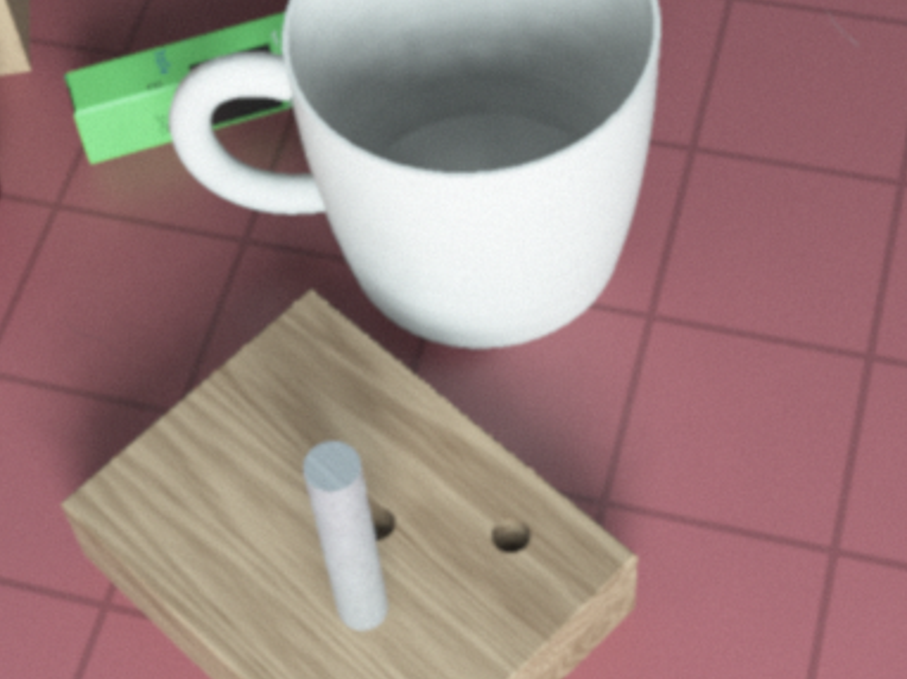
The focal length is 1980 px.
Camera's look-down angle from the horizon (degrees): 58°
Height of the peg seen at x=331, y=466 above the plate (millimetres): 63 mm
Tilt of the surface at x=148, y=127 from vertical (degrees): 0°
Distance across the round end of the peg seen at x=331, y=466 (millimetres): 11 mm
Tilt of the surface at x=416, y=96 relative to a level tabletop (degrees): 81°
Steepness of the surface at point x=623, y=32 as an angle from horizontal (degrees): 87°
